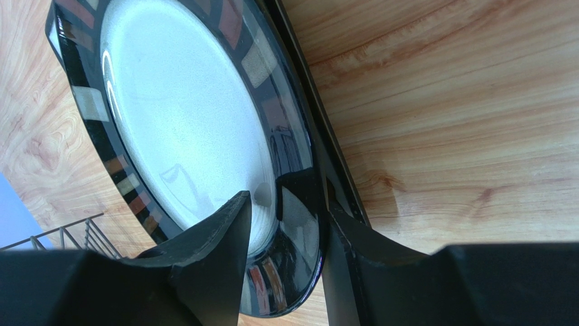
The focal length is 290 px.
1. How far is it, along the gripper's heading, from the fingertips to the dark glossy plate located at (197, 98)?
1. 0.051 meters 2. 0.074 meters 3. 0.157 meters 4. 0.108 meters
1. 0.051 meters
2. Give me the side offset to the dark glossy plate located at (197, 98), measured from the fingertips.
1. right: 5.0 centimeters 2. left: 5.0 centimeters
2. left: 5.0 centimeters
